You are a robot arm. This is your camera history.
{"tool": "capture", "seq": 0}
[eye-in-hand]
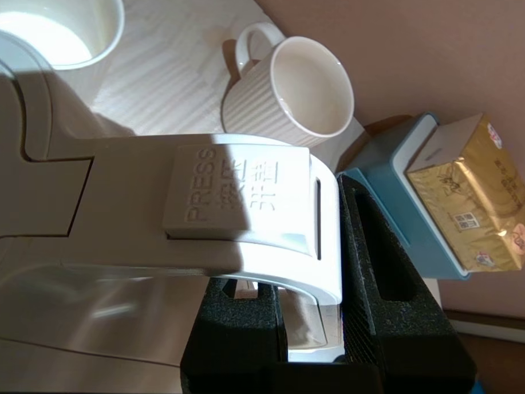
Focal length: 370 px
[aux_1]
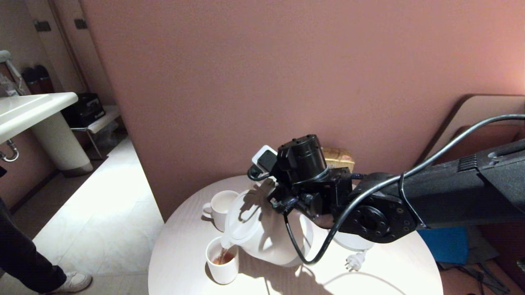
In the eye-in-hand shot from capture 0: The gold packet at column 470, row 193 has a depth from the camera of 33.9 cm.
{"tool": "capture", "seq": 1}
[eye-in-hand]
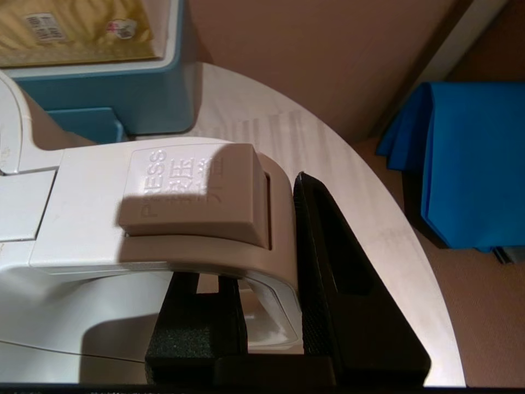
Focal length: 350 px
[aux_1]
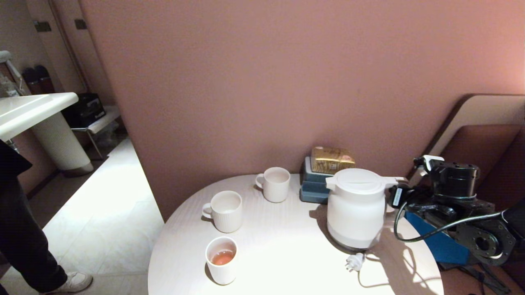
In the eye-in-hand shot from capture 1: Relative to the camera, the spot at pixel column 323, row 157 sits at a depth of 32.0 cm.
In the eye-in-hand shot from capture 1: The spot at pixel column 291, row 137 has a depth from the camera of 32.9 cm.
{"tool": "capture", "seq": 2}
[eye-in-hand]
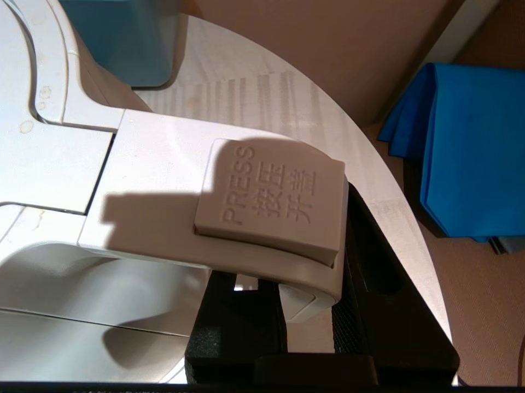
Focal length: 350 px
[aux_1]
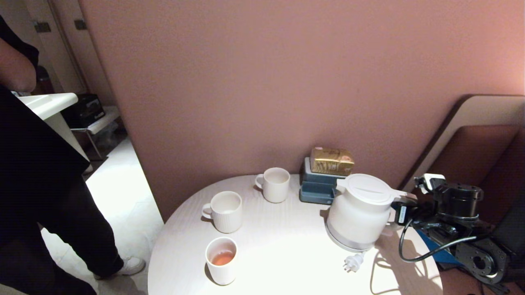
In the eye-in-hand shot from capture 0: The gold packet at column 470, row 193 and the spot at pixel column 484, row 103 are 10.9 cm apart.
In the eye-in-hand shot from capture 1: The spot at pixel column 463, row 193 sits 51.9 cm from the camera.
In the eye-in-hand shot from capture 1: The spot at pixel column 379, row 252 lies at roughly 28.1 cm from the camera.
